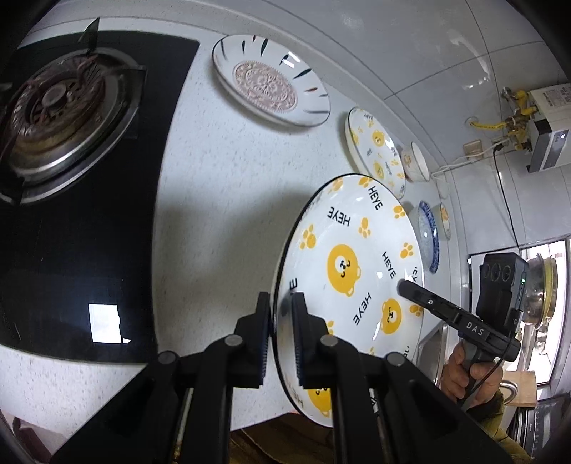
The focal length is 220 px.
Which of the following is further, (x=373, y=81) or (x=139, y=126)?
(x=373, y=81)

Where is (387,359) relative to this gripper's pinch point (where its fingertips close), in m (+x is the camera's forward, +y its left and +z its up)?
(-0.064, -0.039, -0.010)

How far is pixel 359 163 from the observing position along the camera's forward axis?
373mm

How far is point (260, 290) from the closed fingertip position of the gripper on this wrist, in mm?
117

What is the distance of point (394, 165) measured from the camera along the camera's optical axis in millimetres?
488

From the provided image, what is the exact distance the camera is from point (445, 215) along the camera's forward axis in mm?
632

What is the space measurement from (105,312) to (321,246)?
20.2 cm

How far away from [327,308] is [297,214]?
0.151 metres

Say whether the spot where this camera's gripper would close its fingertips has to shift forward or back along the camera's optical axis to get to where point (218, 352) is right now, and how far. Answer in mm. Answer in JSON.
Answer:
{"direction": "back", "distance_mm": 60}

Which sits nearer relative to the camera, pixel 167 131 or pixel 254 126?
pixel 167 131

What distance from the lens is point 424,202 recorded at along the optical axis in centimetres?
50.3

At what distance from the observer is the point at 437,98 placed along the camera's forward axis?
0.426 m

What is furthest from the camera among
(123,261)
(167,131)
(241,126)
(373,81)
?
(373,81)

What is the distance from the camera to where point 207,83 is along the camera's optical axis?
0.788 feet

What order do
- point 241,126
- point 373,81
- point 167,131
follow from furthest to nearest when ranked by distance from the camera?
point 373,81 > point 241,126 > point 167,131

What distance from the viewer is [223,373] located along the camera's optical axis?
0.198 feet

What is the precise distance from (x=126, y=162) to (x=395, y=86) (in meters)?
0.623

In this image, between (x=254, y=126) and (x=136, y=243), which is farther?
(x=254, y=126)

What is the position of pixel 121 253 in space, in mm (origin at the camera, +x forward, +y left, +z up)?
(159, 145, -12)

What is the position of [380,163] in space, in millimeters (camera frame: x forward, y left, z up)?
(468, -234, 184)

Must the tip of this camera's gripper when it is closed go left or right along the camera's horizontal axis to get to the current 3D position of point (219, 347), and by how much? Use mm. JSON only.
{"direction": "left", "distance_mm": 24}

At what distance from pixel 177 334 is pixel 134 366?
5.8cm

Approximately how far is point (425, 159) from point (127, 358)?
1.078 meters

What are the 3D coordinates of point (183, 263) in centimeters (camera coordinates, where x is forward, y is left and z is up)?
(19.9, 9.7, -2.2)

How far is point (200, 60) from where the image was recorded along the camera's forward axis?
23.6 cm

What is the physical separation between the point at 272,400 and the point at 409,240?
0.846 ft

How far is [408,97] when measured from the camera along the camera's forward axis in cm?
45.7
